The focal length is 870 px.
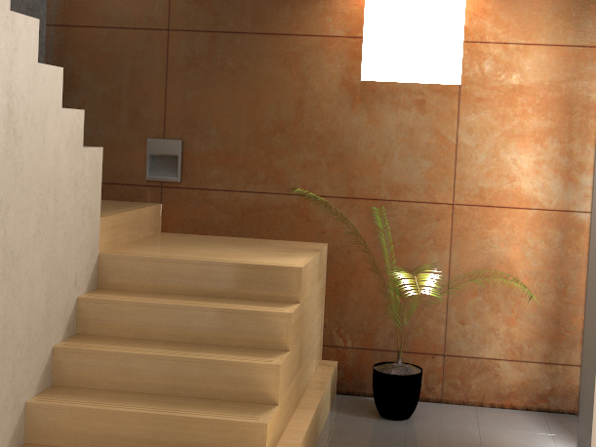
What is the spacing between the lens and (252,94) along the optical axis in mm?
5286

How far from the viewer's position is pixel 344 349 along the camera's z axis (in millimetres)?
5343

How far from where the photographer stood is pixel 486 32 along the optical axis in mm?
5025

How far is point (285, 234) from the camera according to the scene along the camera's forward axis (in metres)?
5.34

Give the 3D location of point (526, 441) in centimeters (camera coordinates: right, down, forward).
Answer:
(123, 117, 467)

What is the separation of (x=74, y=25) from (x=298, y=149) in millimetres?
1609

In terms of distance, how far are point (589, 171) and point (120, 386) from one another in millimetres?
2904

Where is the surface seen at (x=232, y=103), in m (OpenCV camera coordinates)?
(-0.40, -0.74, 5.31)

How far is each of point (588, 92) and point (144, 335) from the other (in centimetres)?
286

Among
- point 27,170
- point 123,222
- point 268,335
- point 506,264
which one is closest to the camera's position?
point 27,170

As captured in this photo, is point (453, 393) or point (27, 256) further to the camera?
point (453, 393)

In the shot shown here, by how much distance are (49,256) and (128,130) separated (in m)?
1.69

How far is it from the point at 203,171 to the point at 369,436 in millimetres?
1890

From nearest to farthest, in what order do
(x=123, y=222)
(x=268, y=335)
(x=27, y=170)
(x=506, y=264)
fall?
1. (x=27, y=170)
2. (x=268, y=335)
3. (x=123, y=222)
4. (x=506, y=264)

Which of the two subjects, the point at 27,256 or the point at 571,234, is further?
the point at 571,234

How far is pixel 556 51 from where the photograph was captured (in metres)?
4.97

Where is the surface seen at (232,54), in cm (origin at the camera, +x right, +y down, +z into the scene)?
(-40, -104, 528)

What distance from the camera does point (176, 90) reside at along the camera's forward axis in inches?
211

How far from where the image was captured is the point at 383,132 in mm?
5179

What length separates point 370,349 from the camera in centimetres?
532

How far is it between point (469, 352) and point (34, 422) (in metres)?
2.58

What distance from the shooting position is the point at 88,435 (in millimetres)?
3767
